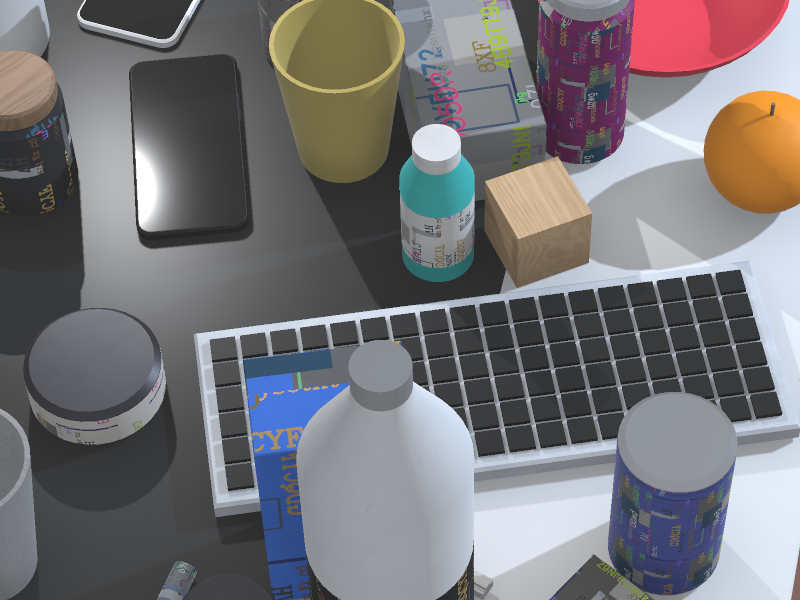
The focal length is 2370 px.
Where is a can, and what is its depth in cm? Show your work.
Location: (94, 376)
Endpoints: (27, 388), (162, 364)
Span in pixels = √((162 - 27)² + (388 - 364)²) = 137 px
Physical span ≈ 8.4 cm
Depth = focal length × physical span / span in pixels = 2370 × 8.4 / 137 = 145.3 cm
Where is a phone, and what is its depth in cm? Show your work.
Location: (188, 147)
Endpoints: (133, 151), (243, 142)
Span in pixels = √((243 - 133)² + (151 - 142)²) = 110 px
Physical span ≈ 7.4 cm
Depth = focal length × physical span / span in pixels = 2370 × 7.4 / 110 = 159.4 cm
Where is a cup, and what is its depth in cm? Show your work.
Location: (337, 60)
Endpoints: (281, 91), (396, 91)
Span in pixels = 396 - 281 = 115 px
Physical span ≈ 7.4 cm
Depth = focal length × physical span / span in pixels = 2370 × 7.4 / 115 = 152.5 cm
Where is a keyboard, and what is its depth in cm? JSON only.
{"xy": [532, 368], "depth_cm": 146.1}
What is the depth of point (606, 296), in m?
1.493
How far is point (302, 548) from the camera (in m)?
1.328
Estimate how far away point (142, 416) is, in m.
1.449
